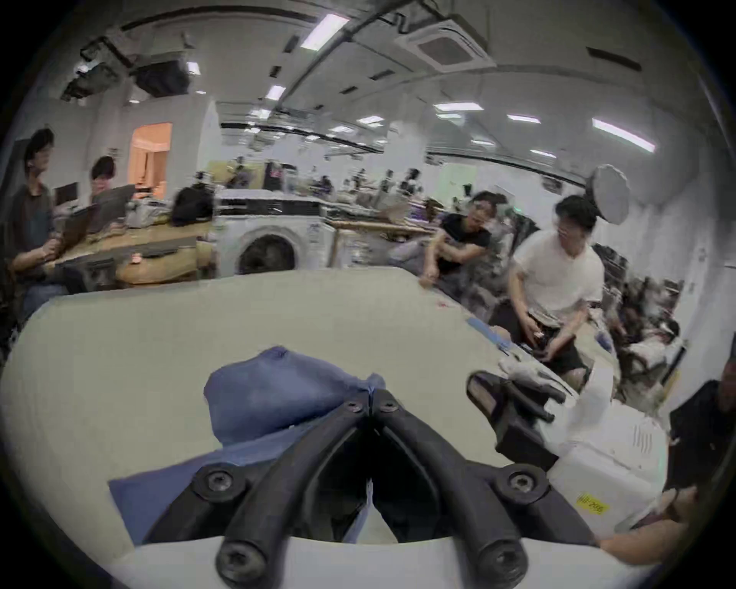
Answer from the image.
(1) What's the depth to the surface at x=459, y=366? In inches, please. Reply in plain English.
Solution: The distance from the camera to the surface at x=459, y=366 is 21.9 inches.
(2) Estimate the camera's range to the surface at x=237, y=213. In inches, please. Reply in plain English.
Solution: In camera coordinates, the surface at x=237, y=213 has a depth of 34.7 inches.
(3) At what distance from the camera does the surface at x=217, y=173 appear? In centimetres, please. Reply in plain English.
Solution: The distance from the camera to the surface at x=217, y=173 is 455.4 centimetres.
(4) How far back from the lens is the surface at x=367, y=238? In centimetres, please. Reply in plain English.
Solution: The surface at x=367, y=238 sits 408.9 centimetres from the camera.
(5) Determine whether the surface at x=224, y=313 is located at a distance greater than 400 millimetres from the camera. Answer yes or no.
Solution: Yes.
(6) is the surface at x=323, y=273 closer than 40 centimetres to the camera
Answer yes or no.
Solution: No.
